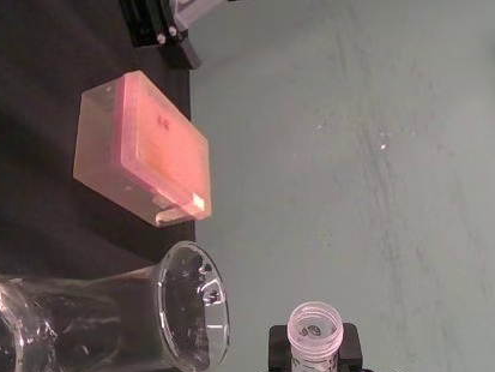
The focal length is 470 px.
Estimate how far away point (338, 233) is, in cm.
79.6
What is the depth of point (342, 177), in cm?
83.2
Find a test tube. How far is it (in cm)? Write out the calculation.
Position in the image: (315, 329)
Edges: (291, 368), (336, 368)
Apparent size = 336 − 291 = 45 px
Physical size ≈ 1.4 cm
Distance from the camera = focal length × physical size / apparent size = 470 × 1.4 / 45 = 14.6 cm
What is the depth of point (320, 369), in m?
0.144
